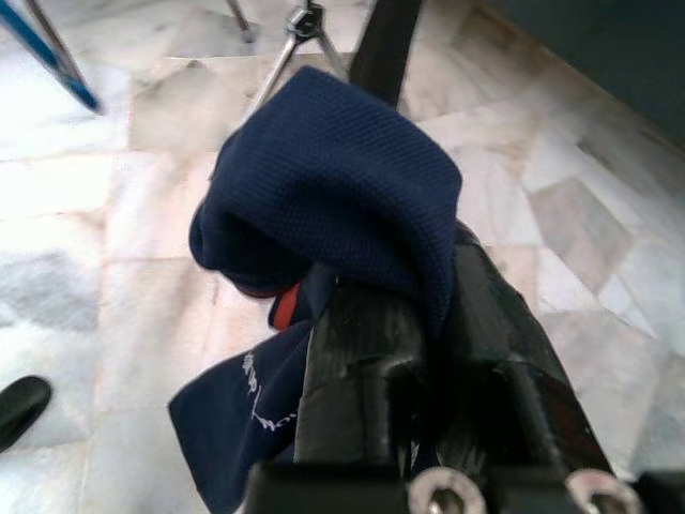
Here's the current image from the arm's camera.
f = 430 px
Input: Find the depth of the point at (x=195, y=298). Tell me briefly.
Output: Estimated at 32.4 inches.
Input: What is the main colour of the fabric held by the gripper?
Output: The fabric is mainly navy blue.
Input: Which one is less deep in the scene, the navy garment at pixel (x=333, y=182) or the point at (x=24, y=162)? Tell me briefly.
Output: Pretty sure it's the navy garment at pixel (x=333, y=182).
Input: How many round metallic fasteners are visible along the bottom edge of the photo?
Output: Two fasteners.
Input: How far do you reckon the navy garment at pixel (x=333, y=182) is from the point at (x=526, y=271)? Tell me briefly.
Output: It comes to 42.3 inches.
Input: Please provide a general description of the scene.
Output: A gripper with dark fingers holds a bunched piece of textured fabric above a floor of pale, irregularly patterned stone or tile. Slender metal legs or poles are visible towards the top of the view, and a dark surface occupies the upper right corner.
